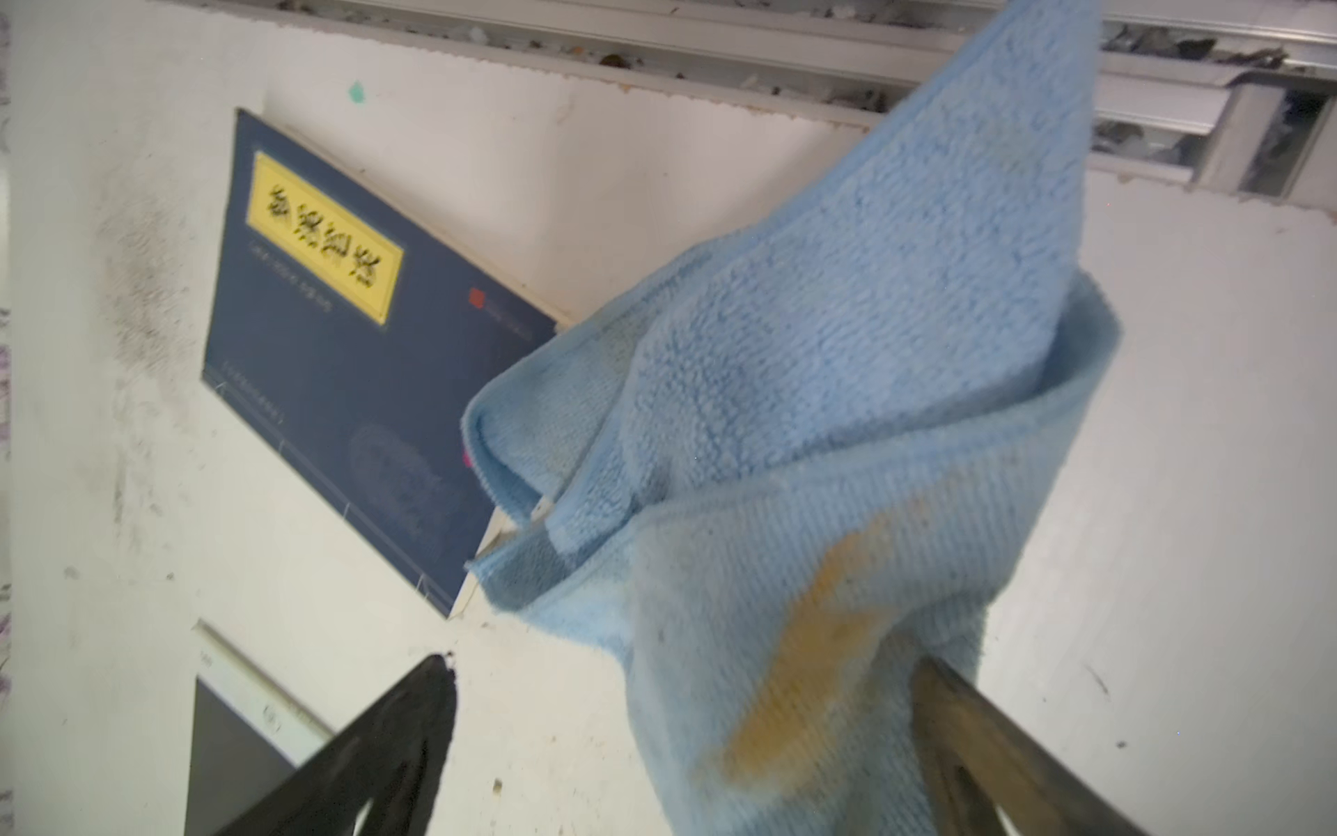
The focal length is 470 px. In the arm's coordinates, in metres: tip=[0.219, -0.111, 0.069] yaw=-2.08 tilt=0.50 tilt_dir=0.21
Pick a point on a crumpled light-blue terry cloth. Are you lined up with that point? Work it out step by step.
Crumpled light-blue terry cloth: at (833, 433)
Going straight down, the gripper lands at: (740, 558)
Error right in the image ≈ 0.029 m
Error up in the image ≈ 0.047 m
Image right, in the arm's axes = (cos(yaw), sin(yaw)) = (cos(-2.08), sin(-2.08)) = (-0.487, -0.873)
Image up, in the arm's axes = (-sin(yaw), cos(yaw)) = (0.873, -0.487)
Move = error right × image right + error up × image up = 0.029 × (-0.487, -0.873) + 0.047 × (0.873, -0.487) = (0.027, -0.048) m
Goal = tip + move = (0.219, -0.111) + (0.027, -0.048) = (0.246, -0.159) m
Distance to move = √(0.027² + (-0.048)²) = 0.055 m
Lined up (within 0.02 m)? 0.055 ≥ 0.02, so no
